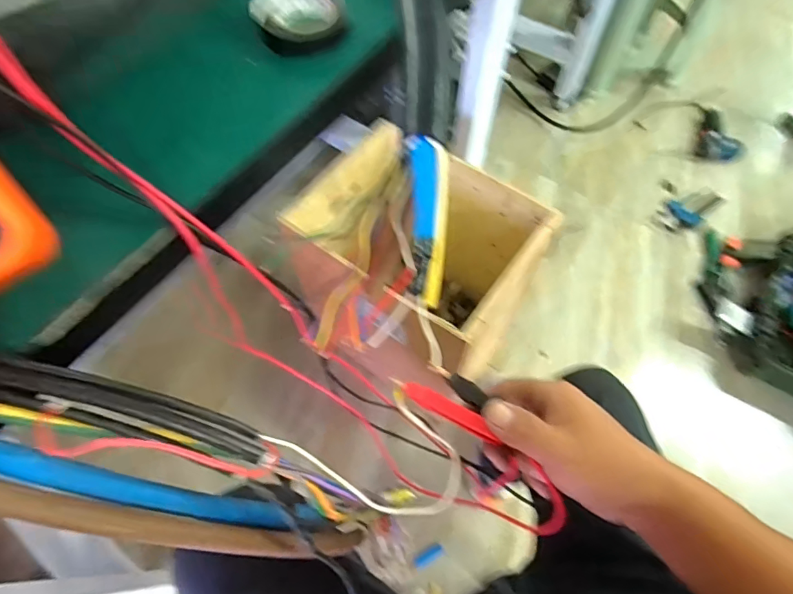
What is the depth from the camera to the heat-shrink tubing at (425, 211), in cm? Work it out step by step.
Opposite edges: (426, 136), (426, 306)
Real span across the line of sight ≈ 12.6 cm
Span in the image = 306 − 136 = 170 px
Focal length ≈ 480 px
Distance = focal length × real span ÷ span in the image = 480 × 12.6 ÷ 170 = 35.6 cm
